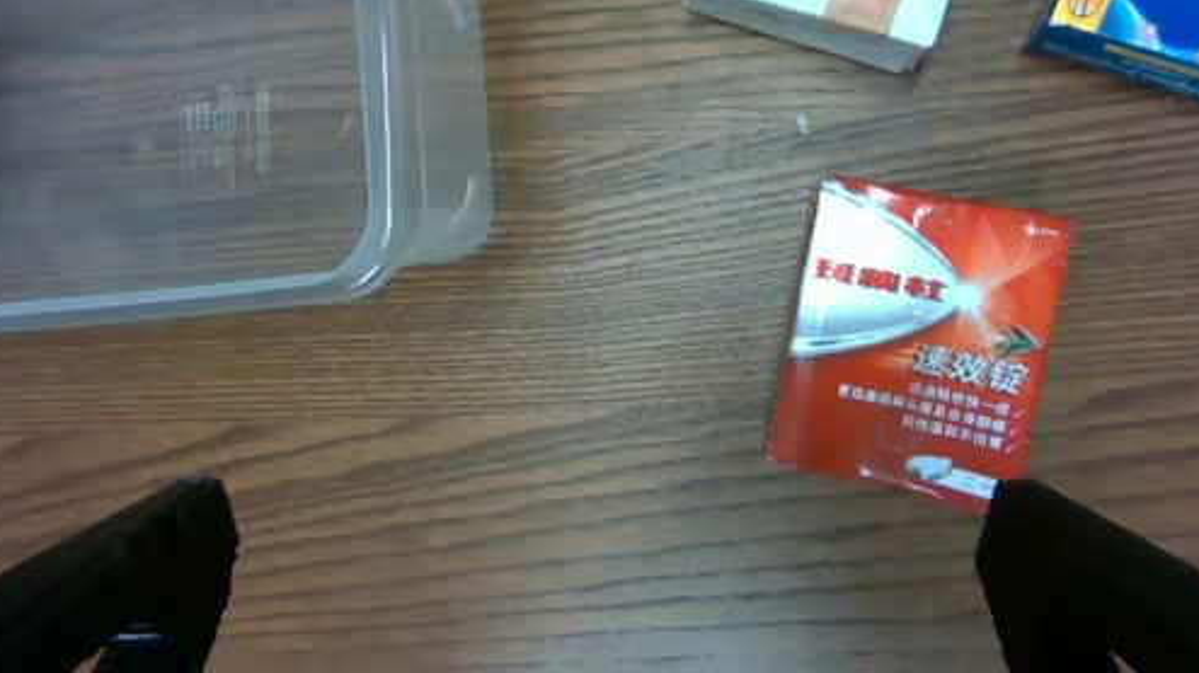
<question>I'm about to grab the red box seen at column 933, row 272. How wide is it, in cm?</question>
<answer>A grasp on the red box seen at column 933, row 272 requires a jaw opening of about 6.9 centimetres.</answer>
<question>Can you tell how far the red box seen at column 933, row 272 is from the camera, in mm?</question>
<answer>Seen from the camera, the red box seen at column 933, row 272 lies at a depth of 225 millimetres.</answer>
